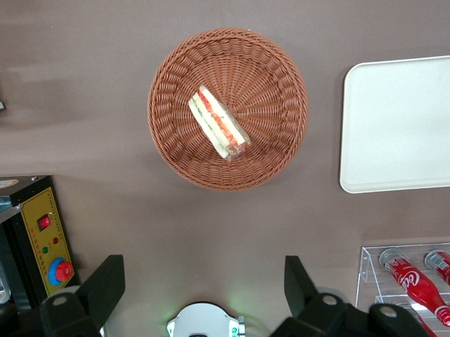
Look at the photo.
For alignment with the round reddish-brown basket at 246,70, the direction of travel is right.
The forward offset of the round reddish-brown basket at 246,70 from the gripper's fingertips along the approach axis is 38 cm.
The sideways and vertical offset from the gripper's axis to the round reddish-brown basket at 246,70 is 5 cm right and 18 cm up.
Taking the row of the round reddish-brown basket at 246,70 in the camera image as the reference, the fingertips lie below it.
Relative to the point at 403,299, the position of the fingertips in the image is higher.
